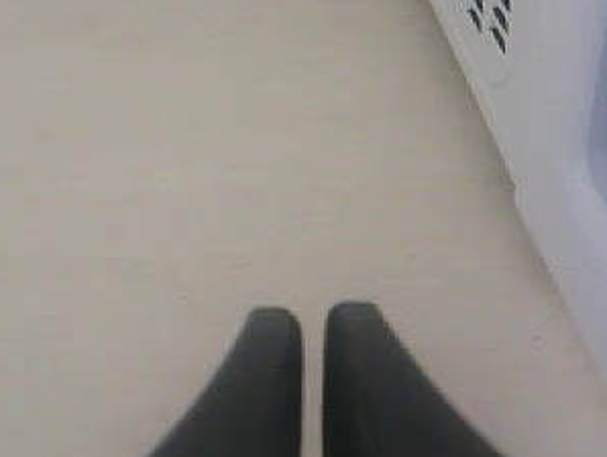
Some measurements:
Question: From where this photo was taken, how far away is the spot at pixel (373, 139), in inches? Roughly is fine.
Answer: 20 inches.

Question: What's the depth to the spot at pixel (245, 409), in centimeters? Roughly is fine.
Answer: 9 centimeters.

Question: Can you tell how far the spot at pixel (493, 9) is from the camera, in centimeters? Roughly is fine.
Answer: 45 centimeters.

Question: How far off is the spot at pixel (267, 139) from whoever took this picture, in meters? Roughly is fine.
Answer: 0.50 meters.

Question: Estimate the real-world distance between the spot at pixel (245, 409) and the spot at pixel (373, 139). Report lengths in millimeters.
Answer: 411 millimeters.

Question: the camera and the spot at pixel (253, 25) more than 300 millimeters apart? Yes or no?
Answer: Yes.

